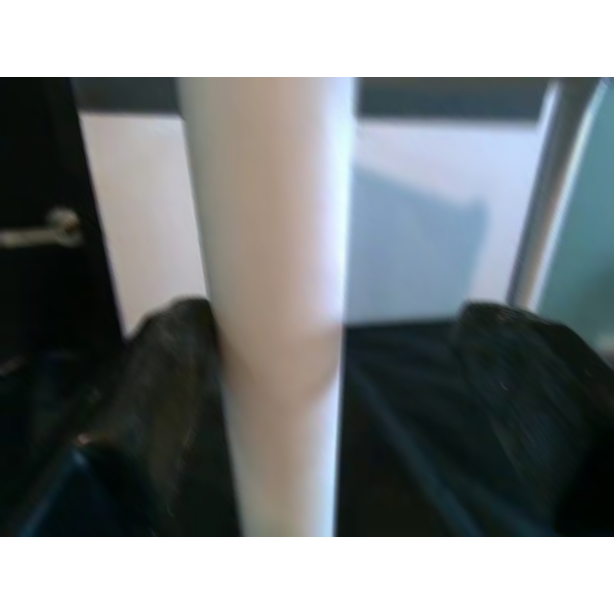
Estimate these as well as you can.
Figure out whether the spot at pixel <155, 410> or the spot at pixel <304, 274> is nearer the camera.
Checking the spot at pixel <304, 274> against the spot at pixel <155, 410>, the one with less depth is the spot at pixel <155, 410>.
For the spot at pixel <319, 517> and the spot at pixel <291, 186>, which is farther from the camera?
Seen from the camera, of the spot at pixel <319, 517> and the spot at pixel <291, 186> the further one is the spot at pixel <319, 517>.
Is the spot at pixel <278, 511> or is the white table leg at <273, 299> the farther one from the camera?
Of the spot at pixel <278, 511> and the white table leg at <273, 299>, the one farther from the camera is the spot at pixel <278, 511>.
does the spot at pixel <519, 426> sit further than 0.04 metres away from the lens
yes
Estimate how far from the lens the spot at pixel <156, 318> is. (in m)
Judging by eye, the spot at pixel <156, 318> is 0.078 metres from the camera.
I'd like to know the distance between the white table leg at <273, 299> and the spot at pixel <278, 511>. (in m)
The 3D distance between the white table leg at <273, 299> and the spot at pixel <278, 511> comes to 0.065 metres.
